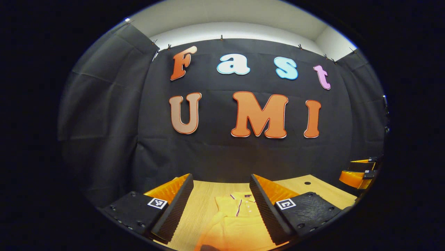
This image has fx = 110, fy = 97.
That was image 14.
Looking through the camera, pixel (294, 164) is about 610 mm away.
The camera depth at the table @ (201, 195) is 518 mm.
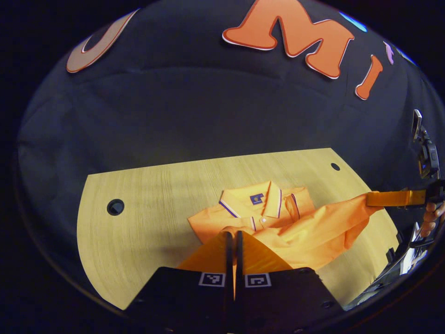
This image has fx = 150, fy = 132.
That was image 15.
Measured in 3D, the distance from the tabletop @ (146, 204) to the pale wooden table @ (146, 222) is 59 mm.
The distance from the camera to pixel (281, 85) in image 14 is 670 mm.
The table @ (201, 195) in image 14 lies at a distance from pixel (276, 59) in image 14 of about 1262 mm.
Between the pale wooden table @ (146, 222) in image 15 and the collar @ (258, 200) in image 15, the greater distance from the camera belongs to the collar.
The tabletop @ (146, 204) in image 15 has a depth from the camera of 334 mm.
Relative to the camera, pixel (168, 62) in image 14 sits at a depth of 893 mm.
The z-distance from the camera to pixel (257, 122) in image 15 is 394 mm.
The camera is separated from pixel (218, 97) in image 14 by 749 mm.
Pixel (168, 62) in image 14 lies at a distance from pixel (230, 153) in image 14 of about 1169 mm.
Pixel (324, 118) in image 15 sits 403 mm from the camera.
